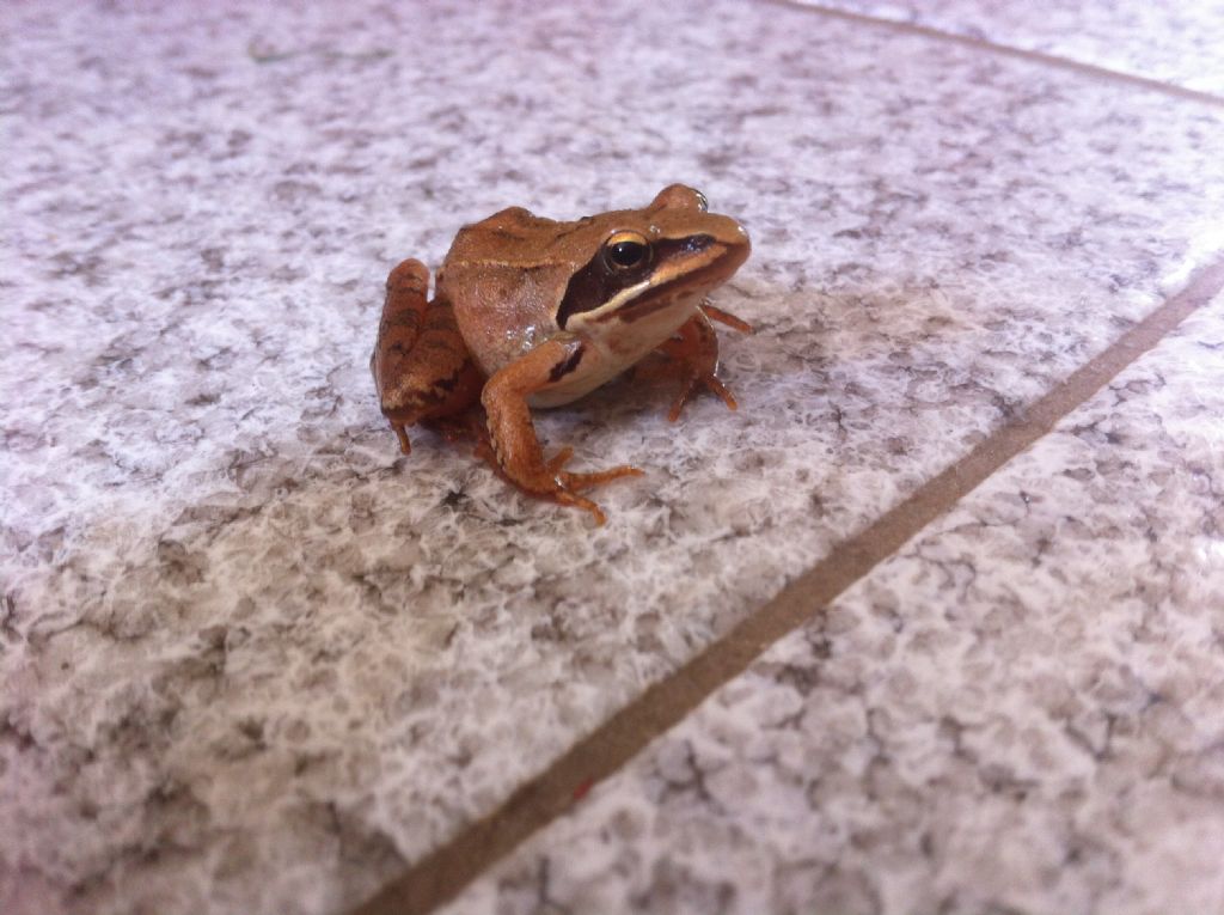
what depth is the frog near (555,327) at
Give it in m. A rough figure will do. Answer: The frog near (555,327) sits about 0.12m away.
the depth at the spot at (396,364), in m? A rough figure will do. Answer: Depth: 0.12m.
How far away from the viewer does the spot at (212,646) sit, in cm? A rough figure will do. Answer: It's about 10cm away.
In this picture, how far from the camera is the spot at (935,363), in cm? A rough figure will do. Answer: Roughly 13cm from the viewpoint.
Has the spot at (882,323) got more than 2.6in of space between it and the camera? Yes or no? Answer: yes
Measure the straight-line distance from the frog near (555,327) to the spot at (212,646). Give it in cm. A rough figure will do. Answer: Roughly 5cm.
